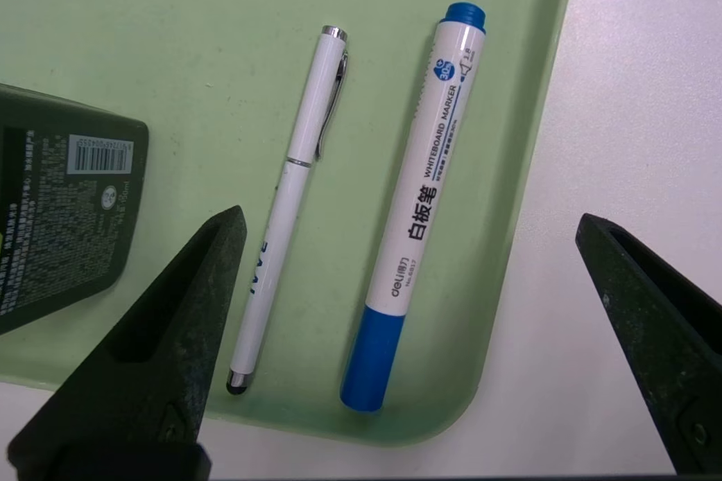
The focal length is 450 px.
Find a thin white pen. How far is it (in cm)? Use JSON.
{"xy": [298, 175], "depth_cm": 15.5}
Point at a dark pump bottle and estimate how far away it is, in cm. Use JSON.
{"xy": [26, 217], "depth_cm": 11.0}
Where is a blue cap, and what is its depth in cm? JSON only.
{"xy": [374, 359], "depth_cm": 15.8}
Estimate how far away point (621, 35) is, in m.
0.157
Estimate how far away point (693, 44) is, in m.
0.157
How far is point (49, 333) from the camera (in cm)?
17.1
